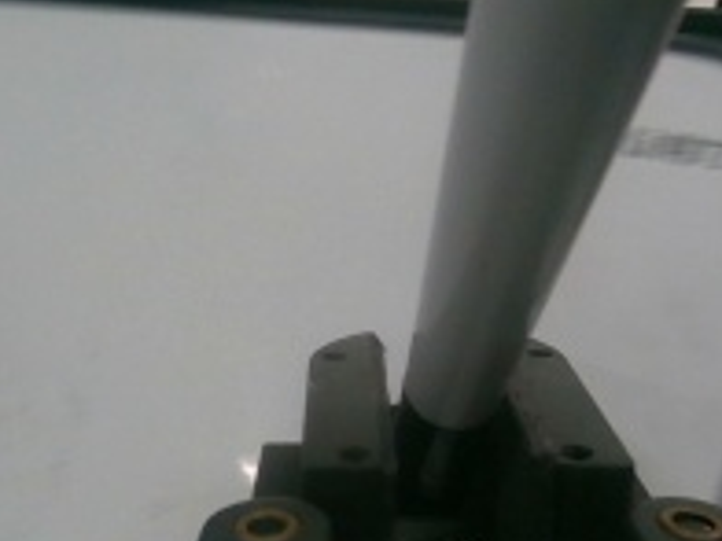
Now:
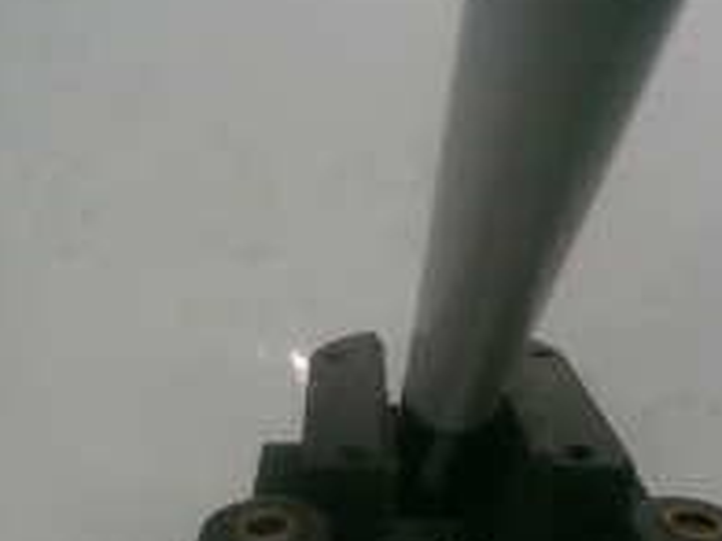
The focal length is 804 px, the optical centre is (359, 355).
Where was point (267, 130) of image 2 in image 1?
out of view
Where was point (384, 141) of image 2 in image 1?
[42, 377]
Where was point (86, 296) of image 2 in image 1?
out of view
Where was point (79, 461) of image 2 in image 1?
out of view
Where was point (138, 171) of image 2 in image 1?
out of view
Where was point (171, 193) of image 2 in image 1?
out of view
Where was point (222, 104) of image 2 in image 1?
out of view
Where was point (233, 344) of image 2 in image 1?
out of view
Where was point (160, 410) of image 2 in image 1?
out of view
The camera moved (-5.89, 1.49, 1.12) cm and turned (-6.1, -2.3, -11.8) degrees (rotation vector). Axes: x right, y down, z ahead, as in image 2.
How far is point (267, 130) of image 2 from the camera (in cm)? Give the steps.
In image 1: out of view, so can't triangulate
Depth ≈ 15.9 cm
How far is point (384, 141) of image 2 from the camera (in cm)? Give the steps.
In image 1: (42, 377)
Lens distortion: small
Without the rotation = (42, 377) rotated by (6.1, 2.3, 11.8) degrees = (87, 231)
Disparity in x = 87 − 384 = -297 px
Pixels from centre = 87 − 359 = -272 px
Depth = (focal length × move right − pixels from centre × move ahead) / disparity = (804 × (-5.89) − (-272) × 1.12) / (-297) = (-4735.56 − (-304.64)) / (-297) = -4430.92 / (-297) = 14.9 cm
